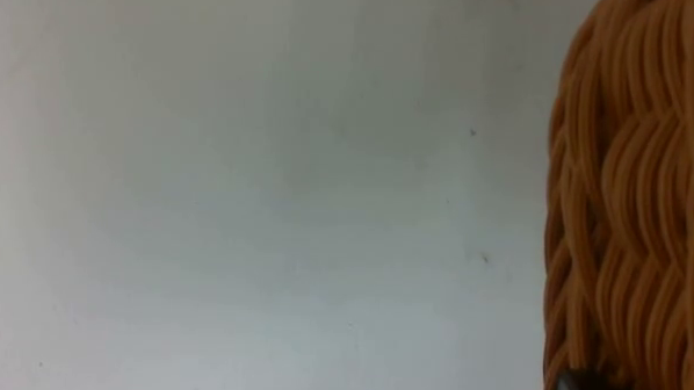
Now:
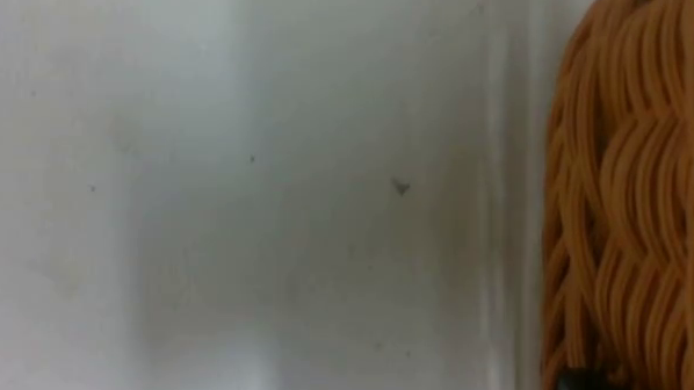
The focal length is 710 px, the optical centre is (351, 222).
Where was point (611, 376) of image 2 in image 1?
on the gripper
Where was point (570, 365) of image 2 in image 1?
on the gripper
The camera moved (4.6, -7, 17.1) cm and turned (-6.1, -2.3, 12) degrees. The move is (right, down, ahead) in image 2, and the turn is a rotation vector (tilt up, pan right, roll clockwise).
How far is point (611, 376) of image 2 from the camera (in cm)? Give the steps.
Match in image 1: it moves with the camera, so can't triangulate
Estimated depth ≈ 11.5 cm
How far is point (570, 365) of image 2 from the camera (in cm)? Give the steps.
Match in image 1: it moves with the camera, so can't triangulate
Estimated depth ≈ 12.6 cm
